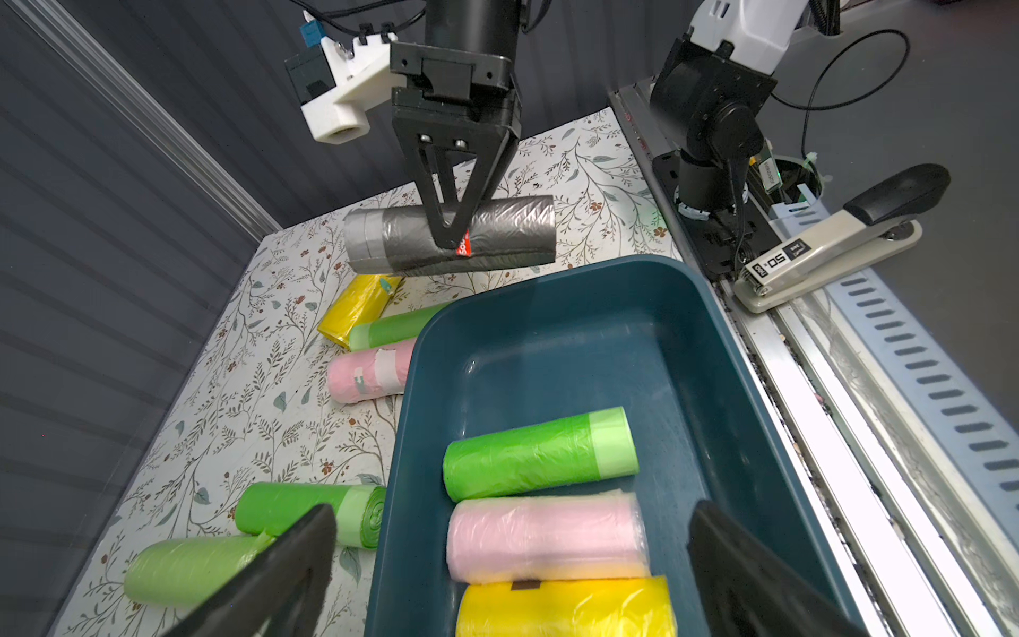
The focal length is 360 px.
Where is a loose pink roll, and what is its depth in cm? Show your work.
Pixel: (364, 375)
Edge pixels: (369, 350), (379, 397)
Size in pixels = sqrt((379 - 369)^2 + (397 - 350)^2) = 48 px
Real size ≈ 4.7 cm
Depth = focal length * real size / size in pixels = 360 * 4.7 / 48 = 35.2 cm
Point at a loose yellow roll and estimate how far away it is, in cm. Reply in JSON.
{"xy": [359, 306], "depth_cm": 43.5}
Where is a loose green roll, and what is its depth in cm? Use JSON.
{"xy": [397, 328], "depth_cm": 39.5}
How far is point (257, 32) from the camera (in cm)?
52.5
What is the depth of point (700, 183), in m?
0.354
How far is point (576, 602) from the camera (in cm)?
20.6
